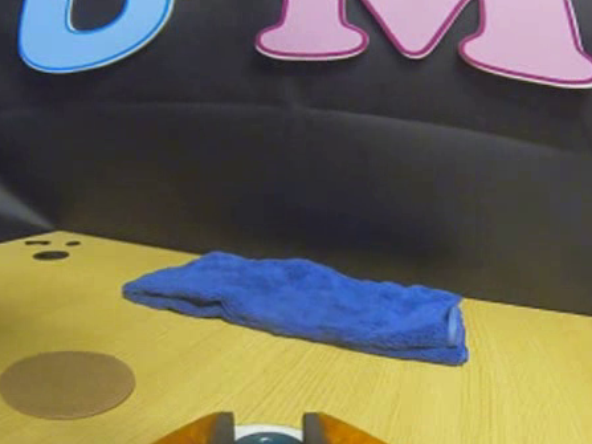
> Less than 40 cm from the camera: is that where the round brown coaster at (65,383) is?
yes
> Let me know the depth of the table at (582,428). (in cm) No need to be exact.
Close to 23 cm.
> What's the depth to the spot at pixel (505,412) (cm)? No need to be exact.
Depth: 26 cm.
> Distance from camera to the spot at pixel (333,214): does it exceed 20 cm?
yes
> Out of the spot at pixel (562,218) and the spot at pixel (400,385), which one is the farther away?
I think the spot at pixel (562,218).
